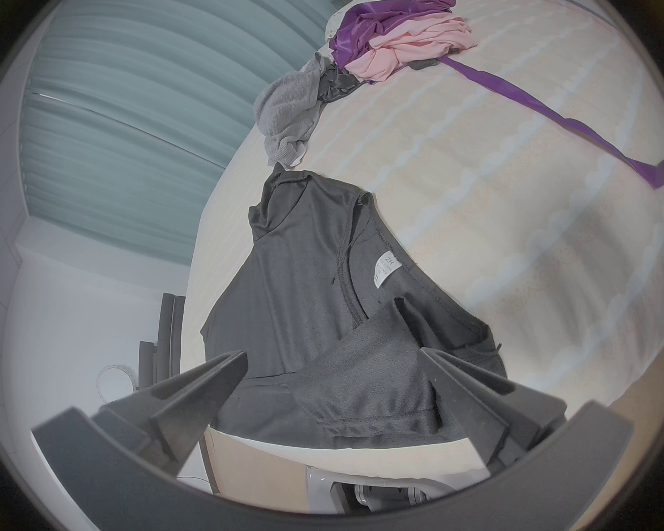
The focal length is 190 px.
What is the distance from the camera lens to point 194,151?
113.4 centimetres

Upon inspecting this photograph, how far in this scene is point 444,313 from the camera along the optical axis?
0.406ft

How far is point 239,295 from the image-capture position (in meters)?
0.368

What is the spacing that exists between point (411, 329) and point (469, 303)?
4.7 cm

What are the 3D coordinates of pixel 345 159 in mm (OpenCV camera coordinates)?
(20, -153, 248)

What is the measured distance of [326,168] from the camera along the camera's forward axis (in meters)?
0.271

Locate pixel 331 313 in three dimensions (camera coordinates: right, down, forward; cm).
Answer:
(-0.1, 5.2, 19.7)

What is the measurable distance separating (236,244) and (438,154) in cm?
48.0

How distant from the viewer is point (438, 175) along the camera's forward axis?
0.153 m

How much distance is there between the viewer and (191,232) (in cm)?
179.3

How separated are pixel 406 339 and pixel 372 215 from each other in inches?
4.93

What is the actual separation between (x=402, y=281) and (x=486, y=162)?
132 millimetres

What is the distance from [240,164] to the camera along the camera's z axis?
2.516ft

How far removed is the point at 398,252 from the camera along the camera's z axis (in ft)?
0.533

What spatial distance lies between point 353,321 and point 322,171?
229 millimetres

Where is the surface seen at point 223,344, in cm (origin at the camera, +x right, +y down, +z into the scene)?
(-25.5, 18.9, 38.4)

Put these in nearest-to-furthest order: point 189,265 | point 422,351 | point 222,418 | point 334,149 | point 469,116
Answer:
point 422,351 < point 469,116 < point 334,149 < point 222,418 < point 189,265

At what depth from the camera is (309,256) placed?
242 mm

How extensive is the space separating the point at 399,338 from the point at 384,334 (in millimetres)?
13

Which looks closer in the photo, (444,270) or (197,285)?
(444,270)

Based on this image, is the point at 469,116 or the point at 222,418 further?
the point at 222,418

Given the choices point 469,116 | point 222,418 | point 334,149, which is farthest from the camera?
point 222,418

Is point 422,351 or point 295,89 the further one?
point 295,89
